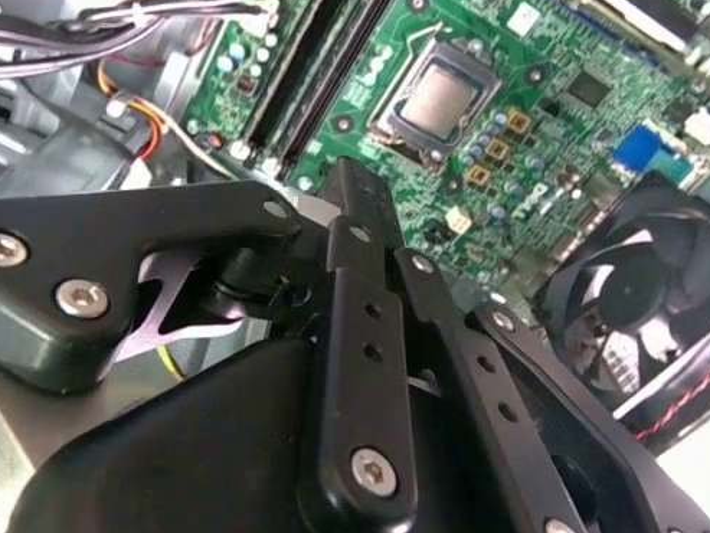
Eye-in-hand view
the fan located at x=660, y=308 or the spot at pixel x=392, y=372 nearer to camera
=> the spot at pixel x=392, y=372
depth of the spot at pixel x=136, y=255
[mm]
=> 85 mm
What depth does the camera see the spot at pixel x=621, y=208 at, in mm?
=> 291 mm
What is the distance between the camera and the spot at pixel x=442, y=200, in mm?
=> 347 mm
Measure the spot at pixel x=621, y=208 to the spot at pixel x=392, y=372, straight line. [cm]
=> 24.6 cm
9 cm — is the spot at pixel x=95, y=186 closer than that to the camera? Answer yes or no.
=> no
